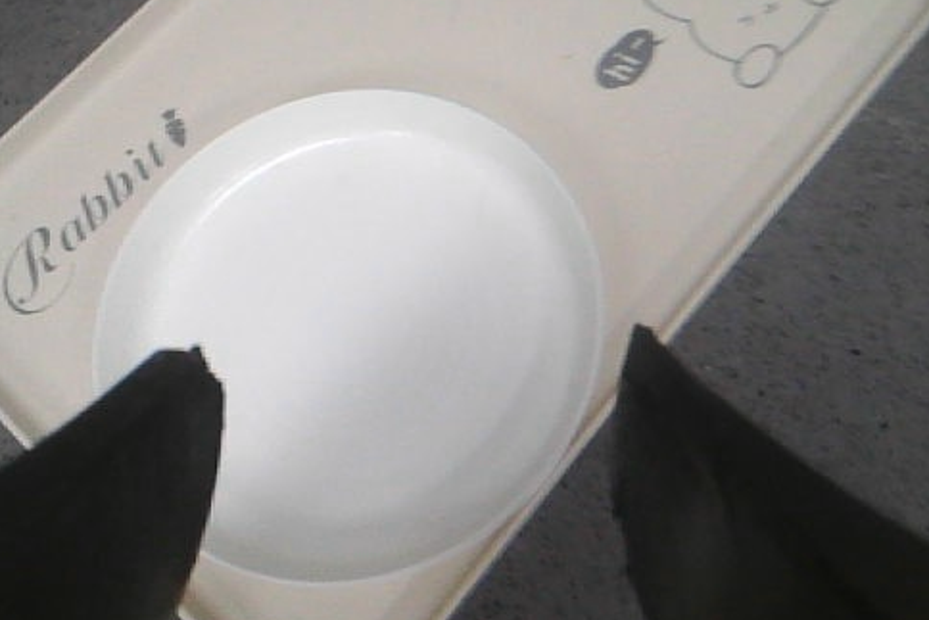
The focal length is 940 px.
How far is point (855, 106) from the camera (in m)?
0.354
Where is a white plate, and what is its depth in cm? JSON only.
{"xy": [379, 265], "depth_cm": 35.7}
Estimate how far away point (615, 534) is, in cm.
31.2
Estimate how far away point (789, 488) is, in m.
0.084
